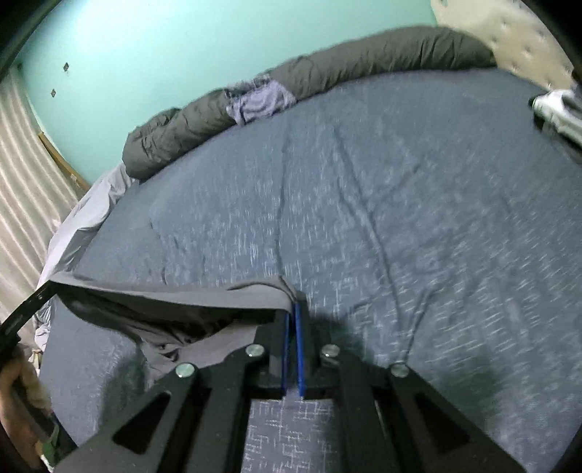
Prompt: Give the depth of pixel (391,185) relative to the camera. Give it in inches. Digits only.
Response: 10.4

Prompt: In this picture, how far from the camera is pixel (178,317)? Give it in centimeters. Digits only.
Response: 15.9

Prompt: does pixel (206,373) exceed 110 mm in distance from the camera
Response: no

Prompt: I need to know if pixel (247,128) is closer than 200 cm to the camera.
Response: yes

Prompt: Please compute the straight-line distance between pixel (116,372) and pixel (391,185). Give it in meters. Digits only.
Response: 0.501

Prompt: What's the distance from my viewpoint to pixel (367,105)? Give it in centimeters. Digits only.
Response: 45.3

